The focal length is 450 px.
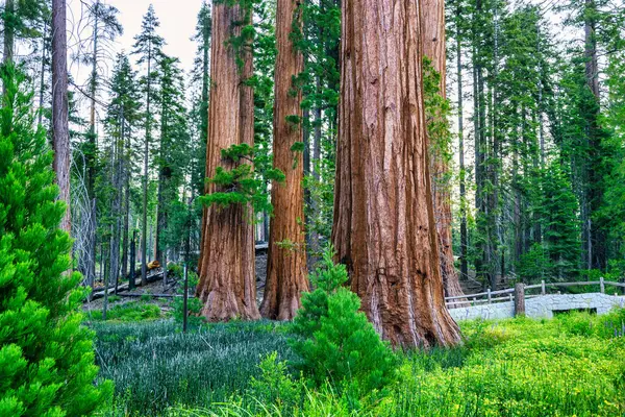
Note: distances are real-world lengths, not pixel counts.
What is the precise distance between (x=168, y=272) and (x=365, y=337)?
27476 millimetres

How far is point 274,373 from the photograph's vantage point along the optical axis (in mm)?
2918

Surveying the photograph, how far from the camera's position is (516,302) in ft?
42.9

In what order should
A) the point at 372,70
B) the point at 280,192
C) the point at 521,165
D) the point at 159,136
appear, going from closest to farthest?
the point at 372,70
the point at 280,192
the point at 521,165
the point at 159,136

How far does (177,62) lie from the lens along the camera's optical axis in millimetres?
33156

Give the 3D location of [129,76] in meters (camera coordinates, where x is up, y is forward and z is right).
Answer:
(8.92, 30.36, -12.38)

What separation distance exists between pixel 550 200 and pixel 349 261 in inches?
879

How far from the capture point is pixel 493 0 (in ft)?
70.6

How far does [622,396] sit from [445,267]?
31.5ft

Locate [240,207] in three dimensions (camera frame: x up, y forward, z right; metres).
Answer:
(0.01, 10.48, -1.69)

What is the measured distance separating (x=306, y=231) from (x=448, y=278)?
4.35 meters

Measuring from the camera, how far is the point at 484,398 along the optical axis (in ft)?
9.18

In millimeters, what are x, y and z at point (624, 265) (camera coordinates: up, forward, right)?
(-2605, 20578, 14316)

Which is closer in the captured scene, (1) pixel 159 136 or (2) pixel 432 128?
(2) pixel 432 128

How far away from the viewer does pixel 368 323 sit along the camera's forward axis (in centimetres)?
306

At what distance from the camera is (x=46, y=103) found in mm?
6910

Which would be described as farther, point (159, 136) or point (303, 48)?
point (159, 136)

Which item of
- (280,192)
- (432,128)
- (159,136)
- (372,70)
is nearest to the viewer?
(372,70)

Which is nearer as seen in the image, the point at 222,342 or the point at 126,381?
the point at 126,381

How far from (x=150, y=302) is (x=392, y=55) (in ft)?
65.7

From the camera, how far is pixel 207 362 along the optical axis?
422 centimetres

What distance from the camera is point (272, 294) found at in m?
11.8

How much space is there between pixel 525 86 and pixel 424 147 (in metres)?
18.9
